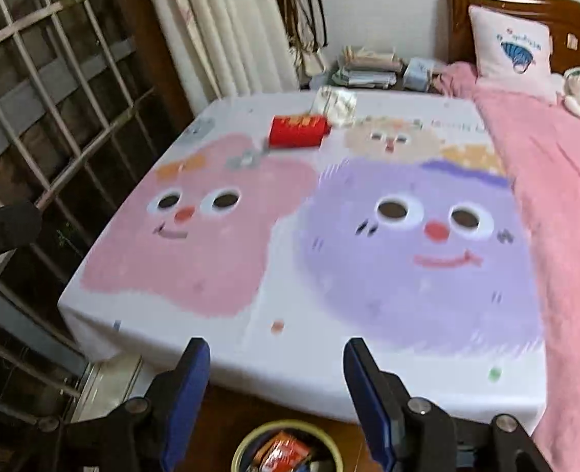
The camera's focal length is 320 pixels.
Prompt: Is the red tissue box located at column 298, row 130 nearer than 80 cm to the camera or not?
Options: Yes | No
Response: Yes

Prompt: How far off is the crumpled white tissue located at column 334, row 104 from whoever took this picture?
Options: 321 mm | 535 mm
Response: 535 mm

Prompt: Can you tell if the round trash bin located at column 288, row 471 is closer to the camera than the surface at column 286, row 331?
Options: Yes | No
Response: No

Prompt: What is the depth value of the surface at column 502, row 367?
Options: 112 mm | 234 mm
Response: 234 mm

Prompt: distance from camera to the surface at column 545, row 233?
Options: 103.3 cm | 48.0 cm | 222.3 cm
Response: 48.0 cm

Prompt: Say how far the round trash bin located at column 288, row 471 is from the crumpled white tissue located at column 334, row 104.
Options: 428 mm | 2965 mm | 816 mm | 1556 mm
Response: 816 mm

